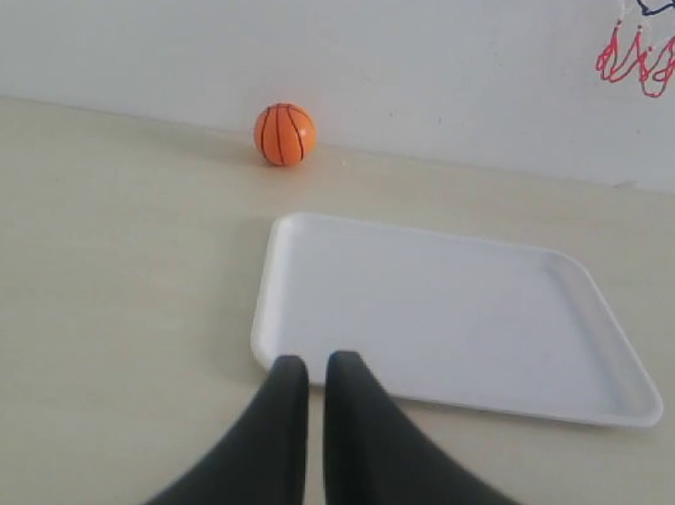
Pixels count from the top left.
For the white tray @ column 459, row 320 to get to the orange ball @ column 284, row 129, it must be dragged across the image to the left.
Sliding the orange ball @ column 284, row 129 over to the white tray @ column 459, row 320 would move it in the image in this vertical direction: down.
